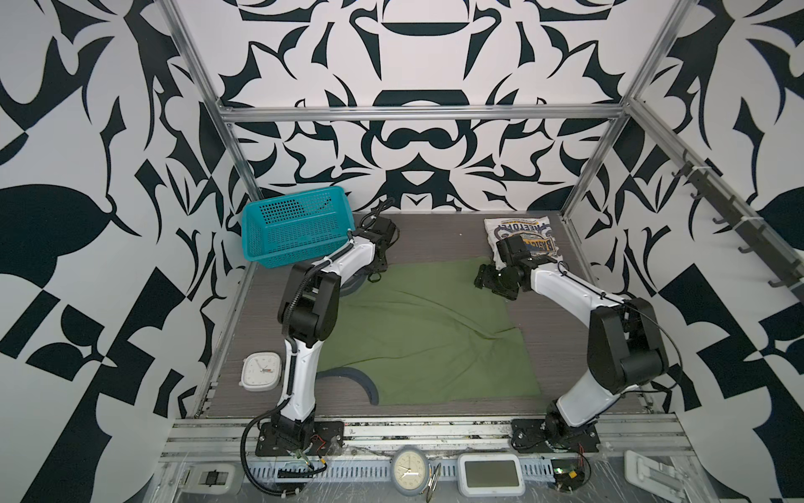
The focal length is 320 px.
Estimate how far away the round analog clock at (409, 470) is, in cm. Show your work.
Actual size ~ 8.4 cm
Endpoints: (389, 470), (429, 470)
Apparent size = 429 - 389 = 40 px
Depth = focal length * actual size / apparent size = 320 * 8.4 / 40 = 67.2 cm
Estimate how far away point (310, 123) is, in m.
0.993
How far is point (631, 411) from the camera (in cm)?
79.3
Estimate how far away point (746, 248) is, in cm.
58.6
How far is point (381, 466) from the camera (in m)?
0.716
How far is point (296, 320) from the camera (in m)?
0.564
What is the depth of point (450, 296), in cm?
100.3
